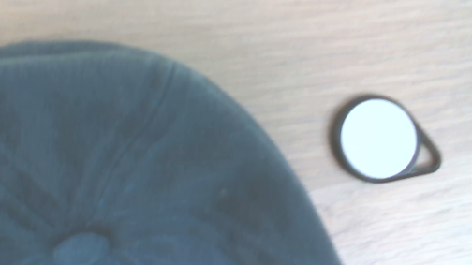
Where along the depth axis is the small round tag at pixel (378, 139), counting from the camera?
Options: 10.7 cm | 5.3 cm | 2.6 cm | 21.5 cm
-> 21.5 cm
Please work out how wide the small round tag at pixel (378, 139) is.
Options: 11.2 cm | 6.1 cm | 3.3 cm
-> 3.3 cm
